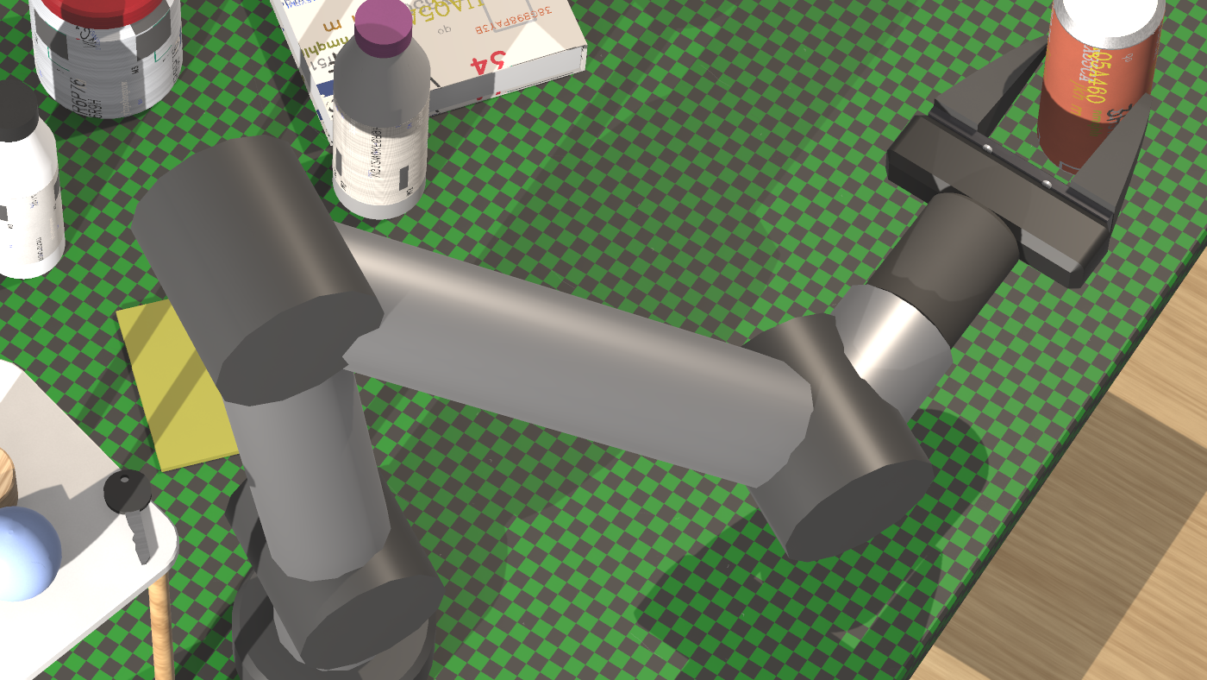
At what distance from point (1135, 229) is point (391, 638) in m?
0.509

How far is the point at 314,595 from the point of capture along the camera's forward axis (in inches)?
82.22

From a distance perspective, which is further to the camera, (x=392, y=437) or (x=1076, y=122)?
(x=392, y=437)

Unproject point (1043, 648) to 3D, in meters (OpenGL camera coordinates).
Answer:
(0.305, -0.213, -2.989)

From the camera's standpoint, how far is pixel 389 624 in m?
2.127

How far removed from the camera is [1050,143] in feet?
7.020

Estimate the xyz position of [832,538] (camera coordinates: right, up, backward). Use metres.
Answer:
(0.107, -0.093, -2.013)

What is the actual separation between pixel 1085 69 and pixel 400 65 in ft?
1.262

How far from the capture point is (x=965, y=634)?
2.991m

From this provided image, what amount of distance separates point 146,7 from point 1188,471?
1047mm

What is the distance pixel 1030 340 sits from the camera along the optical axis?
234.3 centimetres

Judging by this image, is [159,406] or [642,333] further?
[159,406]

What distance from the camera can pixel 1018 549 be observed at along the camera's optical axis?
302.6 centimetres

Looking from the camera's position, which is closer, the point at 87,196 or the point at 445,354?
the point at 445,354

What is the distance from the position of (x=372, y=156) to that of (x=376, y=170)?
0.014 meters

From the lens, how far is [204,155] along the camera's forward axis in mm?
1838

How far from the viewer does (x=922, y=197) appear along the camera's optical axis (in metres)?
2.081
